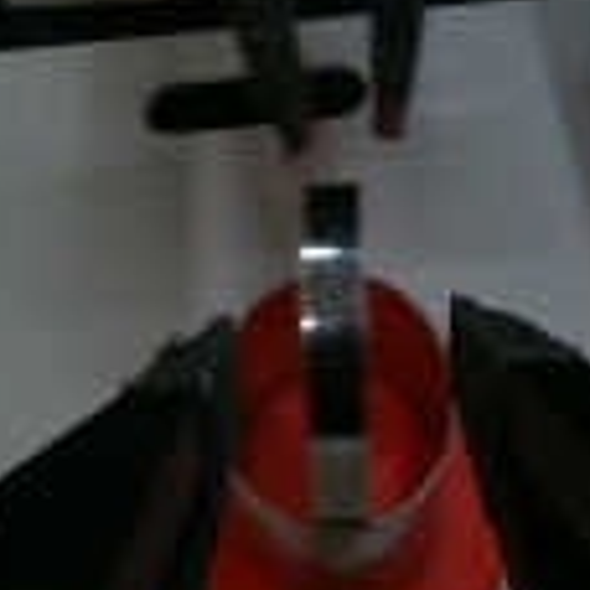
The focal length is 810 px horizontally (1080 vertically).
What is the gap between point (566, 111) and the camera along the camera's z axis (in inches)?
11.68

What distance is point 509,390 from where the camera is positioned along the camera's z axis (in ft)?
0.375

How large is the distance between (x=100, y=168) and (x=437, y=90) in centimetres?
12.8

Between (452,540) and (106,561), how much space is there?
0.518ft

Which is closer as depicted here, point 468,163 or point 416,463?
point 416,463

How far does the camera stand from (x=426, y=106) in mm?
303

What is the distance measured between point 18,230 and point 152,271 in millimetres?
52

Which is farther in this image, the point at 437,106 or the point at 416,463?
the point at 437,106

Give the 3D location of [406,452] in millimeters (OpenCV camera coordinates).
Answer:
(32, 34, 233)

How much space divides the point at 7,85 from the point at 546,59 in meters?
0.213

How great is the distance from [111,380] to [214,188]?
2.61 inches

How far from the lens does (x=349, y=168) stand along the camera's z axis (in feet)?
0.950

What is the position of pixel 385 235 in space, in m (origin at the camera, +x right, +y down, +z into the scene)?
(0.031, -0.015, 0.275)

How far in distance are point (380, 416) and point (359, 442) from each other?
72 millimetres

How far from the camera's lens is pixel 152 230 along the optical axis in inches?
11.09

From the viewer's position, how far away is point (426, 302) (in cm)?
26.1

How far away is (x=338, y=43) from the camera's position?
0.321 metres

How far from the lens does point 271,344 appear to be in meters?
0.236

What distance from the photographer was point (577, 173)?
0.283 meters

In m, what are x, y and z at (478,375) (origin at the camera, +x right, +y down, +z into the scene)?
(0.029, 0.009, 0.128)
